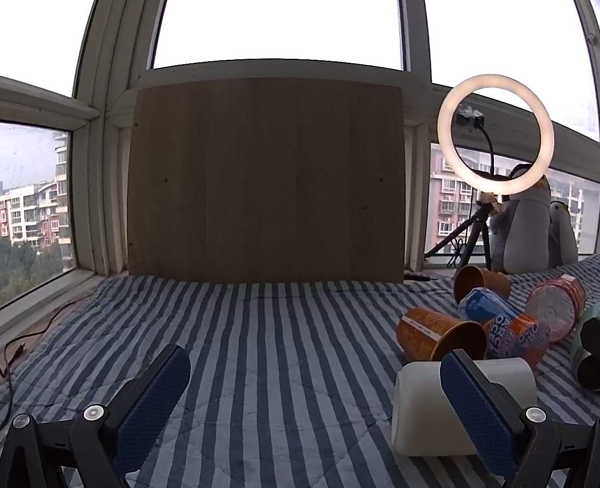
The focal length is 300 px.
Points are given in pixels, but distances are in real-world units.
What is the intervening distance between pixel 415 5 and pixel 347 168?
48.4cm

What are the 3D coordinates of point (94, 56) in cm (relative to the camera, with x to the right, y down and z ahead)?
(-46.5, -42.4, 46.7)

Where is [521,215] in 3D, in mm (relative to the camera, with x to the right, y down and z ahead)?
(529, -75, 586)

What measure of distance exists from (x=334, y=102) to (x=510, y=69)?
581 mm

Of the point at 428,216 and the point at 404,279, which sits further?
the point at 428,216

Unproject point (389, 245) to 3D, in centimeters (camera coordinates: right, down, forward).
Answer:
(17.0, 0.3, 56.0)

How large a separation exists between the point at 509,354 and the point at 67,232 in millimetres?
782

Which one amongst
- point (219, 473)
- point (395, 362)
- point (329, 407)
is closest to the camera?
point (219, 473)

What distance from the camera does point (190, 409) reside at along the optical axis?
21.7 cm

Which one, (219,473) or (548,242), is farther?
(548,242)

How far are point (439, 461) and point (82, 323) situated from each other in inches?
17.35

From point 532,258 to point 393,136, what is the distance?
0.45 metres

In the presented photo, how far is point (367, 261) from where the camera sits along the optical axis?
0.56 m

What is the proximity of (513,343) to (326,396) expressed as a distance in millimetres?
192

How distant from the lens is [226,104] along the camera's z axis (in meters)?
0.52

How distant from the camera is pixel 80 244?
54.2 centimetres

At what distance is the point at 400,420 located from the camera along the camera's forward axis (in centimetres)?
16.0

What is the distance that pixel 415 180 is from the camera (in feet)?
2.05

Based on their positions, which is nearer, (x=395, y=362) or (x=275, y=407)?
(x=275, y=407)

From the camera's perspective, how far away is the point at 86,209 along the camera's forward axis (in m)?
0.54

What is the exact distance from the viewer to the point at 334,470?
161 millimetres

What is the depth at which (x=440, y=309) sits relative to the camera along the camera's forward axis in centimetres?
42.0

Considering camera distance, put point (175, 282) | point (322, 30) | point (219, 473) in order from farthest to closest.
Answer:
point (322, 30), point (175, 282), point (219, 473)
